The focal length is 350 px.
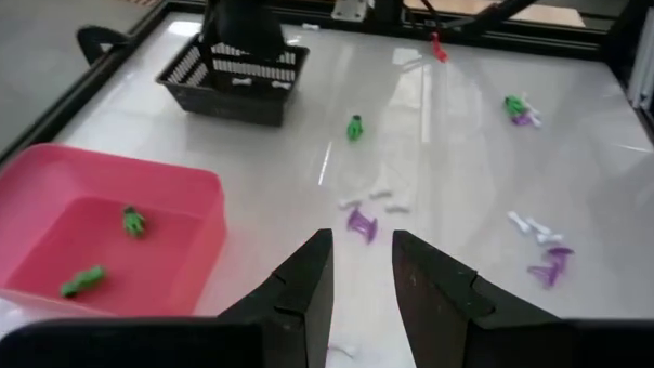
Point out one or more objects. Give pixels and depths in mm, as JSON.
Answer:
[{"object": "purple trinket", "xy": [362, 223], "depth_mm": 348}]

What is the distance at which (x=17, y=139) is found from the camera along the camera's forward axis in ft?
1.271

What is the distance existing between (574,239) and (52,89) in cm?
225.1

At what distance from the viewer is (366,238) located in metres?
0.338

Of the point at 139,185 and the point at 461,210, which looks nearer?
the point at 139,185

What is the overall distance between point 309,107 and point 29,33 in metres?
2.522

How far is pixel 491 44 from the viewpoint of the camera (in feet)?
1.796

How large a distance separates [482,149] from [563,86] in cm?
20.4

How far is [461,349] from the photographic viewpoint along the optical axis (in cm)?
6.2

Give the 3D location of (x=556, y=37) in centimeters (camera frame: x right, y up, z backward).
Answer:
(37.3, 23.9, -56.0)

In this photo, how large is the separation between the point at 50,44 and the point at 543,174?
2.577 m

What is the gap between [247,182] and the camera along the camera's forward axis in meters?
0.379

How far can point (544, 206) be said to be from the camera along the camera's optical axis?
1.201 feet

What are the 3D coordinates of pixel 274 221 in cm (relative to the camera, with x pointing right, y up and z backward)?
(-5.2, -3.7, -34.9)

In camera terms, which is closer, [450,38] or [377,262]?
[377,262]

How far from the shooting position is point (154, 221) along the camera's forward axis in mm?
344

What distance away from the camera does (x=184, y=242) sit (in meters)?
0.331

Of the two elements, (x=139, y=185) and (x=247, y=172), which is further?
(x=247, y=172)
